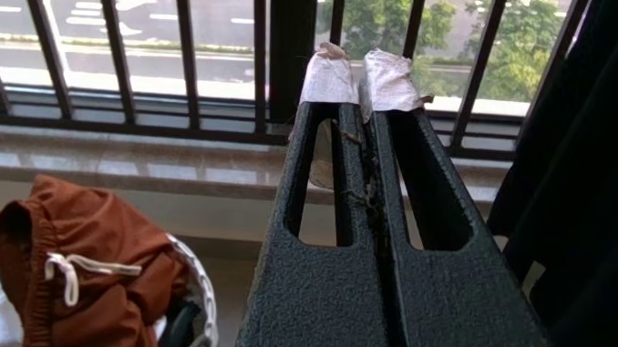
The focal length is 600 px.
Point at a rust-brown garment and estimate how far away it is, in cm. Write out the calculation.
Position in the image: (90, 345)
Opposite edges: (3, 287), (186, 287)
Size in pixels = 186 - 3 = 183 px
True size: about 24.8 cm
Depth = focal length * true size / size in pixels = 600 * 24.8 / 183 = 81.3 cm
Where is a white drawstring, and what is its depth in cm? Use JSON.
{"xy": [66, 261], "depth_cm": 79.2}
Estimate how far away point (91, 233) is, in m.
0.834
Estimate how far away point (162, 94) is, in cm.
119.1
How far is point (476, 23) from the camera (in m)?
1.015
